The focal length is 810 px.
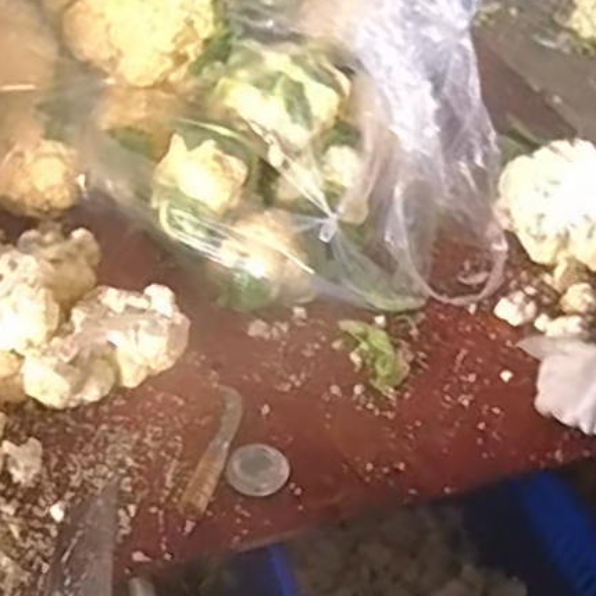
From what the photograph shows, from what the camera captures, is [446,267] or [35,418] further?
[446,267]

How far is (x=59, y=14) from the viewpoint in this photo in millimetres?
1056

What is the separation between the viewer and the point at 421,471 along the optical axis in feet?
2.754

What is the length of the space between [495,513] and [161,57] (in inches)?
29.45

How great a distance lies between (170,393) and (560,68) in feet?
6.878

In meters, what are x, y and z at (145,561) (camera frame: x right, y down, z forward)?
(-0.146, 0.251, 0.736)

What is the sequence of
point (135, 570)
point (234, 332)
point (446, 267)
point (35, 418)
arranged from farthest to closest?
point (446, 267) → point (234, 332) → point (35, 418) → point (135, 570)

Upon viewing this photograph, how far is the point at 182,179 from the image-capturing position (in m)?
0.999

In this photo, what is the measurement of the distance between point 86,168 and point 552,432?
2.107 ft

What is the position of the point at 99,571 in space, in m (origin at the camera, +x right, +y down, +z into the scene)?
(-0.160, 0.220, 0.619)

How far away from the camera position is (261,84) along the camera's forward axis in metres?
1.006

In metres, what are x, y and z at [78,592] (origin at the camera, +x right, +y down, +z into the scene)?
(-0.180, 0.241, 0.625)

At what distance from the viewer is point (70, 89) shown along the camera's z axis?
1.093 metres

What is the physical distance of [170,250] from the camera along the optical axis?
105.9cm

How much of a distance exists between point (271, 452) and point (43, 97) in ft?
1.723

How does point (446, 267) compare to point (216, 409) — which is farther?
point (446, 267)

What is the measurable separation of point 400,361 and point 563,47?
204.2 centimetres

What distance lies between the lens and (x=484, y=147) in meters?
1.111

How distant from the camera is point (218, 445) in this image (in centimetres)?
82.8

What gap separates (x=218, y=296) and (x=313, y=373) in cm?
16.7

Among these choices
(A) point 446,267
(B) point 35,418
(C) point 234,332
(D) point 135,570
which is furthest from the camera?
(A) point 446,267

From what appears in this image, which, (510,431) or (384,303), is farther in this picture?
(384,303)

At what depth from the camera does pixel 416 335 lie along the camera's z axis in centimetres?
100.3
